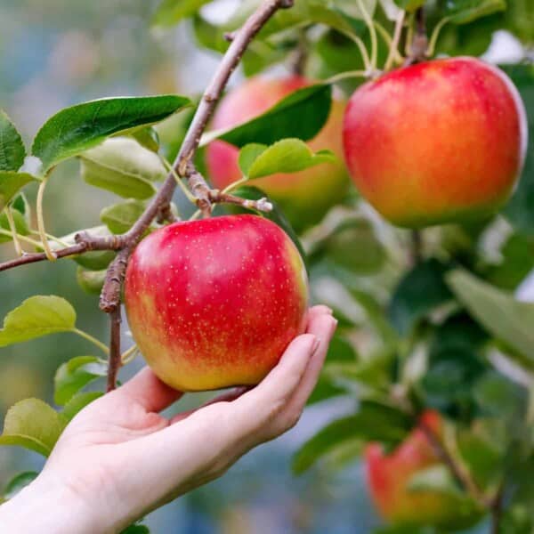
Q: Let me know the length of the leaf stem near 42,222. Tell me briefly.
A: Approximately 34 mm.
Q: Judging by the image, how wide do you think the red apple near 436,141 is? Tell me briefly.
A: My estimate is 79 mm.
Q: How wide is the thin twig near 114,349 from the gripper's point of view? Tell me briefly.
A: About 4 mm across.
